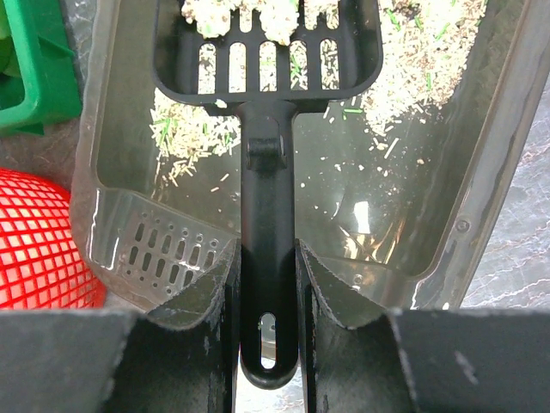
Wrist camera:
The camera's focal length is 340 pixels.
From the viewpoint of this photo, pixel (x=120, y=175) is 24.5 centimeters away.
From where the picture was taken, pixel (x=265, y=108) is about 13.8 centimeters away.
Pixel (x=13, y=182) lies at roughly 24.9 centimeters from the camera.
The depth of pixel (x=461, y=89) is 23.9 centimeters.
